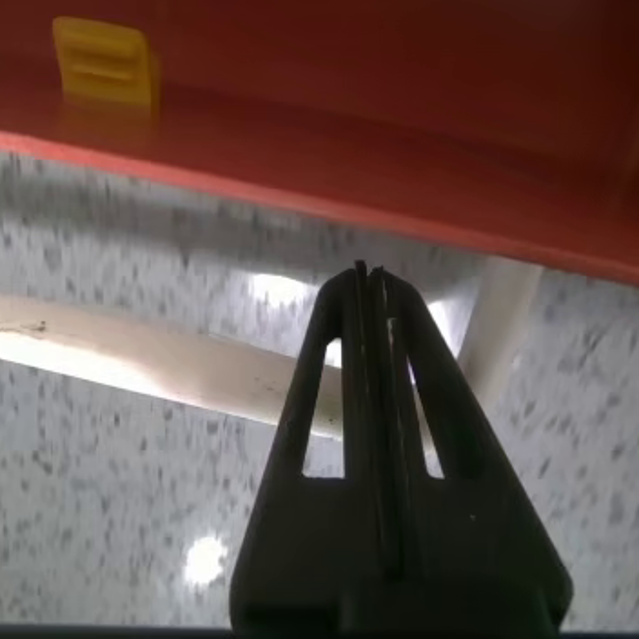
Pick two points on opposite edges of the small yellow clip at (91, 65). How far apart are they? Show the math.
Actual size ≈ 1.9 cm
Opposite edges: (57, 58), (156, 78)
Size in pixels = √((156 − 57)² + (78 − 58)²) = 101 px
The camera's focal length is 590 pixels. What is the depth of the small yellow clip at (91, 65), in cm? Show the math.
Depth = focal length × actual size ÷ size in pixels = 590 × 1.9 ÷ 101 = 11.1 cm
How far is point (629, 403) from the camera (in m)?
0.148
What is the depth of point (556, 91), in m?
0.122
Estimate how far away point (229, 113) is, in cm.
12.1
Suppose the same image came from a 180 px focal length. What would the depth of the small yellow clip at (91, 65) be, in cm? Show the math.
Depth = focal length × actual size ÷ size in pixels = 180 × 1.9 ÷ 101 = 3.4 cm
